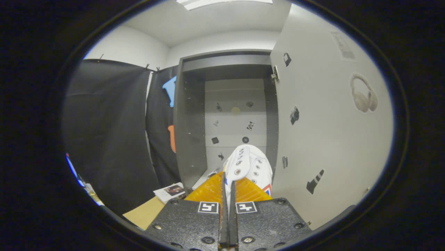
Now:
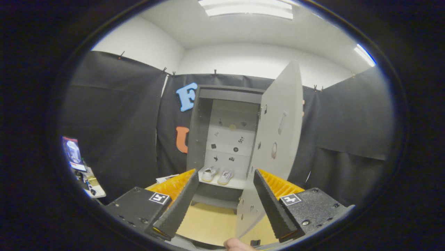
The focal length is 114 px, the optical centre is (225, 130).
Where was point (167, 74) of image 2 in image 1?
[151, 71]
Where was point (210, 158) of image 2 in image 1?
[214, 157]
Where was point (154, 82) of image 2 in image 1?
[137, 81]
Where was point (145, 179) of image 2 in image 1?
[145, 191]
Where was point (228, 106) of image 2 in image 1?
[224, 86]
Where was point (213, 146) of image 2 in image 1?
[215, 140]
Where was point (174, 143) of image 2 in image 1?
[169, 146]
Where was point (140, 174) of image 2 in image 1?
[139, 187]
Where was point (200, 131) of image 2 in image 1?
[194, 122]
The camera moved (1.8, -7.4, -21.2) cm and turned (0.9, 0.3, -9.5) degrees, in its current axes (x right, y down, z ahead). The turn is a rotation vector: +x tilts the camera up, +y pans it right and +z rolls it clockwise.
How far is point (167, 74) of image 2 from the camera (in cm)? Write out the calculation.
Same point in image 1: (151, 71)
Lens distortion: too large to triangulate
Estimated depth ≈ 119.3 cm
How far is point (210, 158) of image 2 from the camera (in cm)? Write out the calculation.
Same point in image 1: (214, 157)
Lens distortion: too large to triangulate
Estimated depth ≈ 81.9 cm
